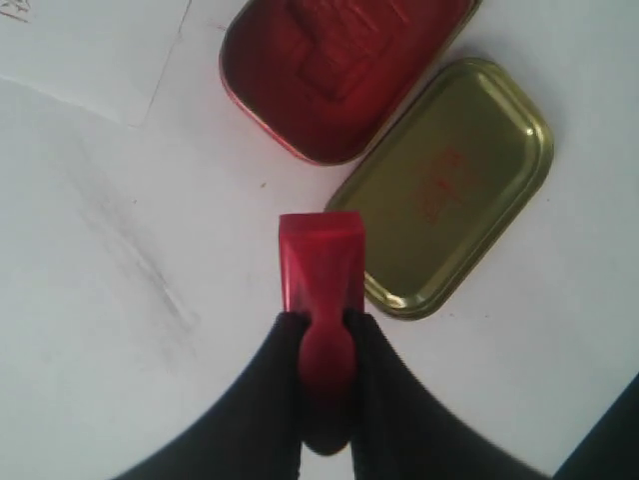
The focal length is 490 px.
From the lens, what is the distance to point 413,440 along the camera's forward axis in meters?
0.068

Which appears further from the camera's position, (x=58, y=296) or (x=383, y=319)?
(x=383, y=319)

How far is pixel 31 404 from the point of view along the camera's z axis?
228mm

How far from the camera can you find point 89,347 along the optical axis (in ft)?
0.761

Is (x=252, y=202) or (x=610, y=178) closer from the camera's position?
(x=252, y=202)

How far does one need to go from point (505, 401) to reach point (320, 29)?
0.756 feet

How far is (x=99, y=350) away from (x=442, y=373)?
180 millimetres

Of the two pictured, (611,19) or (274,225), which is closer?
(274,225)

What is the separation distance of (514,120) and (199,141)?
17.0 cm

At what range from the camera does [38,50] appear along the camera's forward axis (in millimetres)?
216

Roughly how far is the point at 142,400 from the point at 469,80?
232mm

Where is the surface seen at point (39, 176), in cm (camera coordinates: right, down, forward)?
(-12.4, -1.8, 22.1)

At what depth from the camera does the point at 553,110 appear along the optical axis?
280 millimetres

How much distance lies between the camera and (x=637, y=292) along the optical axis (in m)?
0.308

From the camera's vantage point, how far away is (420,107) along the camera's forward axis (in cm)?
25.9

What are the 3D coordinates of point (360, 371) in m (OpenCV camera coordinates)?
(0.008, 0.028, 0.091)

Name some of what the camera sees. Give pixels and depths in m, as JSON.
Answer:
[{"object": "red stamp", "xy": [321, 262], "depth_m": 0.109}]

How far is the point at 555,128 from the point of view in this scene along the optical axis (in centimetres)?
28.2
